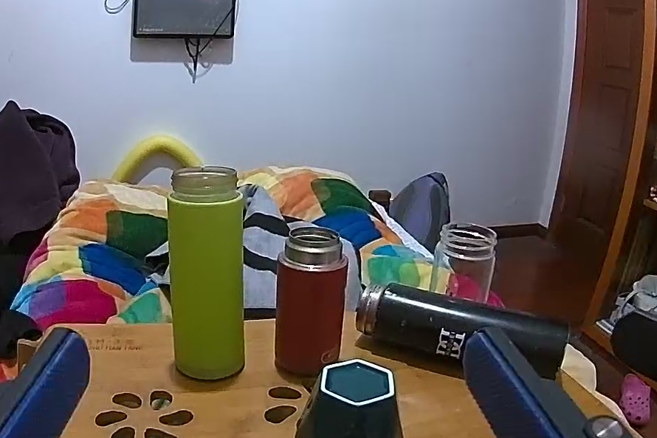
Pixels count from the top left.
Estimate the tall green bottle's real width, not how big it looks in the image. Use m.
0.059 m.
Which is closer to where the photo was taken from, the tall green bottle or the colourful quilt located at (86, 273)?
The tall green bottle.
